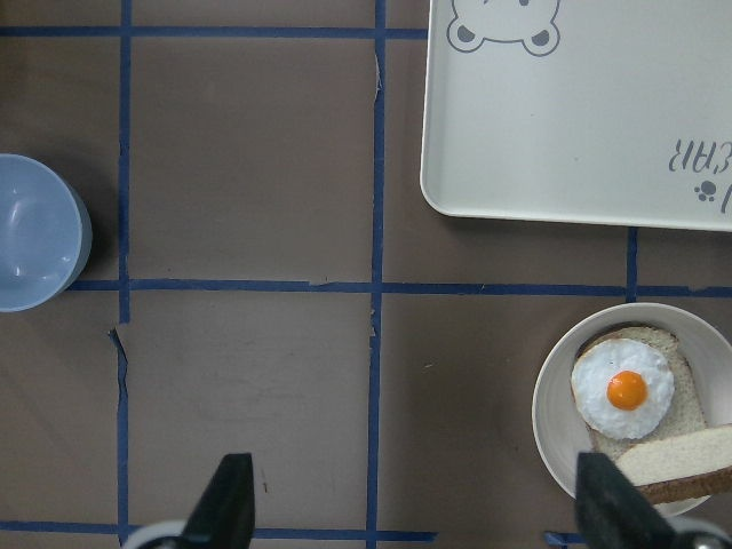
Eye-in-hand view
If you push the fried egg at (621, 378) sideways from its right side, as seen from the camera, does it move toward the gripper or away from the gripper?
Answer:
Toward the gripper.
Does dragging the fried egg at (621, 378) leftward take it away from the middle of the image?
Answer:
No.
